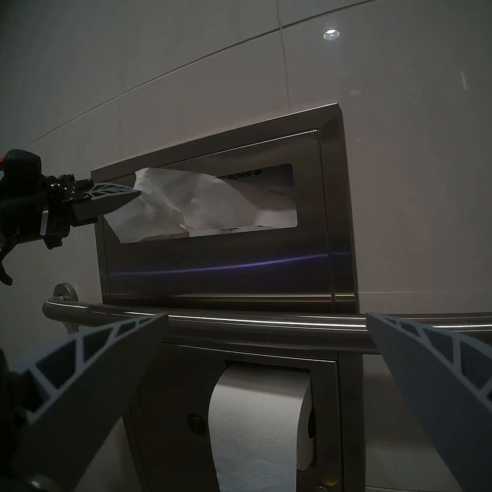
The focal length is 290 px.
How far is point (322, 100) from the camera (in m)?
0.335
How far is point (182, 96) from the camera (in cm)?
41.8
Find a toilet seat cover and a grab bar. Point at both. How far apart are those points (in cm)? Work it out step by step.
Toilet seat cover: at (188, 205), depth ≈ 40.8 cm
Grab bar: at (305, 324), depth ≈ 29.0 cm
Difference in the image plane ≈ 20.0 cm
Depth difference = 40.8 − 29.0 = 11.8 cm
Total distance = √(difference in the image plane² + depth difference²) = √(20.0² + 11.8²) = 23.2 cm
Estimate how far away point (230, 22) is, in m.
0.379
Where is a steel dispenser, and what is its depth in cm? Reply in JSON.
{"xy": [230, 267], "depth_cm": 39.5}
